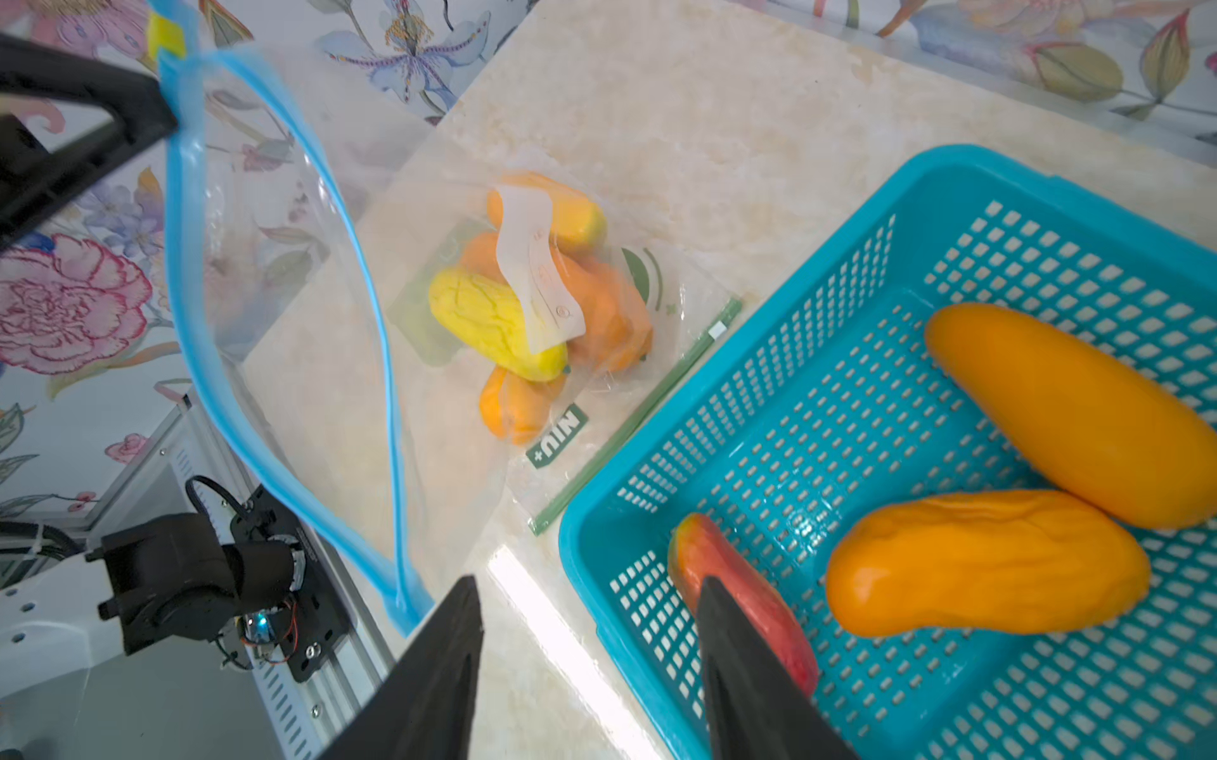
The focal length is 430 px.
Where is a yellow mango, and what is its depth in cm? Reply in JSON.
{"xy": [475, 307], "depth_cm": 26.5}
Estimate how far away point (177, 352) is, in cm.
55.6
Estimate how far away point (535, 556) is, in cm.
38.0
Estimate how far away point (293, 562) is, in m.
0.436
